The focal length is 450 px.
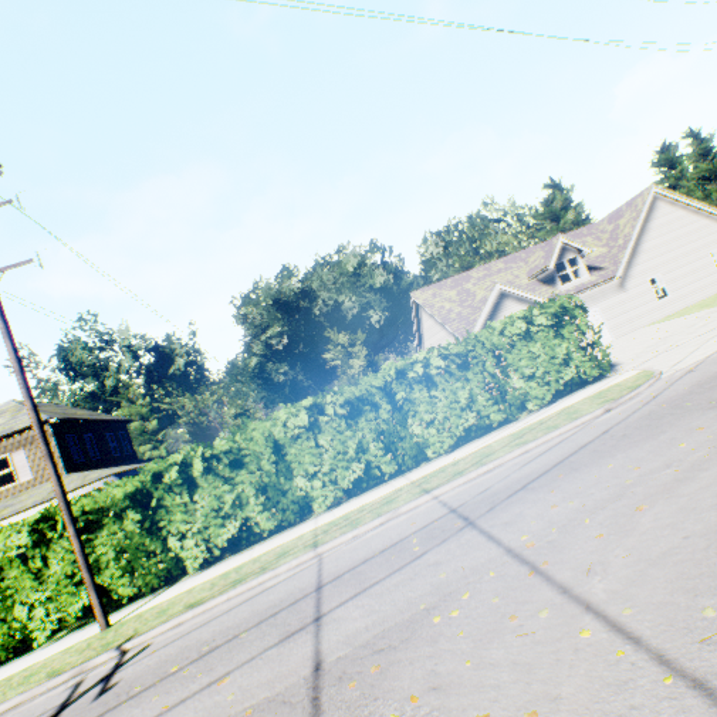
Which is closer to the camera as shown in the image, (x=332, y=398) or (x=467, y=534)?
(x=467, y=534)

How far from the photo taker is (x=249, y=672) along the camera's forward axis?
5.97 m

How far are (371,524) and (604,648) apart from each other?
6585 mm

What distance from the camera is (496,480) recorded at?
30.5 ft

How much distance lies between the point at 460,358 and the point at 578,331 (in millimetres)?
4308

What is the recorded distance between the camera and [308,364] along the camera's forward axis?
63.0 m

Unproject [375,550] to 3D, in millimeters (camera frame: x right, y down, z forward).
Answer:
(341, 3471, 8390)

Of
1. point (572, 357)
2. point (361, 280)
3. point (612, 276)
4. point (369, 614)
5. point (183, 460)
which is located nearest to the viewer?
point (369, 614)

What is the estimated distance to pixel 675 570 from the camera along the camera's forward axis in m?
4.09

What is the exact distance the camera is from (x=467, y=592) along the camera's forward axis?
5.36 metres

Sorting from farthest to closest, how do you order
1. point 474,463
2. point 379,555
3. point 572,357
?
point 572,357
point 474,463
point 379,555

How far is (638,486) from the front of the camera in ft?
20.0

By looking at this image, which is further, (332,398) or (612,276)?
(612,276)

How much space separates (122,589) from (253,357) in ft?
160

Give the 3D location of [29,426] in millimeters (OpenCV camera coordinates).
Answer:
(-16516, 3398, 24146)

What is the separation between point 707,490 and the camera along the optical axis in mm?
5160

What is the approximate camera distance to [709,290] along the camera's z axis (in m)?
26.9

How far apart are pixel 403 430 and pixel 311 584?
632cm

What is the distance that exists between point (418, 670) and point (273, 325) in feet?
194

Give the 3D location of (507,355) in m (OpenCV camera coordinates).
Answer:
(4.86, -0.10, 14.42)

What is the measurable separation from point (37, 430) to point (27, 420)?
16.3 m

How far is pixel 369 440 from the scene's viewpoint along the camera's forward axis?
525 inches

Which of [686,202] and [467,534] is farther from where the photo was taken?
[686,202]
